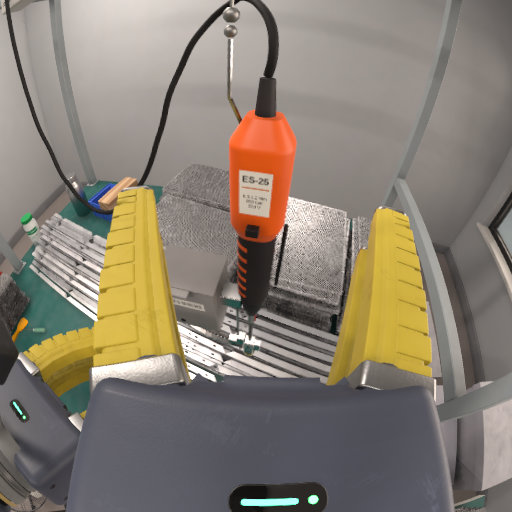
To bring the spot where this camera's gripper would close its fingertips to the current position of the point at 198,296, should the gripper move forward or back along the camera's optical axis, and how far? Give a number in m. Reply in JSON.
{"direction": "forward", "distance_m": 0.132}

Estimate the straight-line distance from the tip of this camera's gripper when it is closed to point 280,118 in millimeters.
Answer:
68

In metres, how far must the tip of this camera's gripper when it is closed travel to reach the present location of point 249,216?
0.043

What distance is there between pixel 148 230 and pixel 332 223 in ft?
2.703

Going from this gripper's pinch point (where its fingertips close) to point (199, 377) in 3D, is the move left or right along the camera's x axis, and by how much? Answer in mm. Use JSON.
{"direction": "left", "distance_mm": 19}

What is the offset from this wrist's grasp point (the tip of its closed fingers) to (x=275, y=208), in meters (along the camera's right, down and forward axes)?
(0.009, -0.015, 0.034)

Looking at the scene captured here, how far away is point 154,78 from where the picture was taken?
4.899 ft

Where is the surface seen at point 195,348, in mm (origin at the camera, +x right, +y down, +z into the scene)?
(-162, 247, 639)

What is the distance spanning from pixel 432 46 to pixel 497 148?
969 mm

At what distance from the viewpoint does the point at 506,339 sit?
110.1cm

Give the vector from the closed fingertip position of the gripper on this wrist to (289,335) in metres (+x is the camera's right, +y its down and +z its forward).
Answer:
(0.079, 0.217, 0.469)

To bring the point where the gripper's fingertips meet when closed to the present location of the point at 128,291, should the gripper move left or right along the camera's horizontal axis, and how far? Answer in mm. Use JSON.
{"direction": "left", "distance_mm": 45}

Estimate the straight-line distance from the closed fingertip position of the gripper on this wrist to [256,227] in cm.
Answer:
4.4

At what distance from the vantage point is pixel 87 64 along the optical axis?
1381 millimetres

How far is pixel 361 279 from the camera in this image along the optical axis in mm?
130

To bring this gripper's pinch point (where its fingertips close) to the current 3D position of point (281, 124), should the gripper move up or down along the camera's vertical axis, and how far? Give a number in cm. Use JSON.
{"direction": "up", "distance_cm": 6.2}

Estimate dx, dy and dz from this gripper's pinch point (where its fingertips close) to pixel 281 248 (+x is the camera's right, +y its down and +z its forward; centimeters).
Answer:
(1.8, 1.2, 8.3)

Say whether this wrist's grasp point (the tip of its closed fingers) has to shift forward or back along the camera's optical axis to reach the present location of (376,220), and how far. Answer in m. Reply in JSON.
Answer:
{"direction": "back", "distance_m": 0.026}

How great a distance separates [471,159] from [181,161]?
7.959 ft

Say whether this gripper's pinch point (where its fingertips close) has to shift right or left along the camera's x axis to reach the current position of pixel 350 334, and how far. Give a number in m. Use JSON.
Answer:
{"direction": "right", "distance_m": 0.037}
